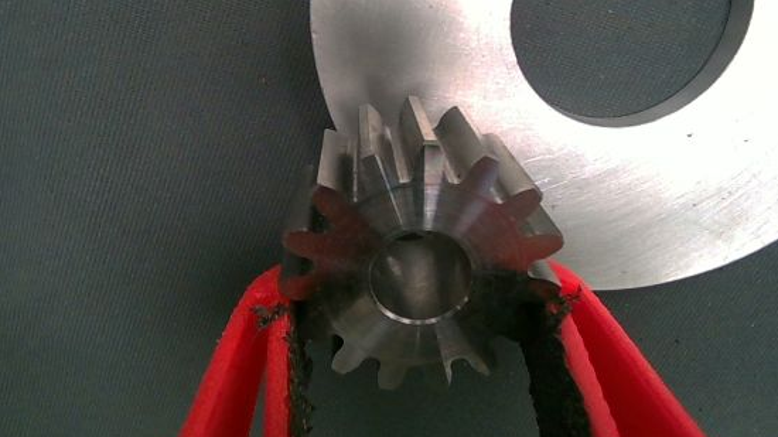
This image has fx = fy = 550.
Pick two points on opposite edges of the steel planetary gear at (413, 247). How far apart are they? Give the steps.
Real size ~ 4.7 cm
Endpoints: (327, 131), (491, 353)
Size in the image = sqrt((491 - 327)**2 + (353 - 131)**2) = 276 px
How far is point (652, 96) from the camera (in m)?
0.126
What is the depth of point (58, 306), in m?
0.157
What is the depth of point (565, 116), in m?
0.124
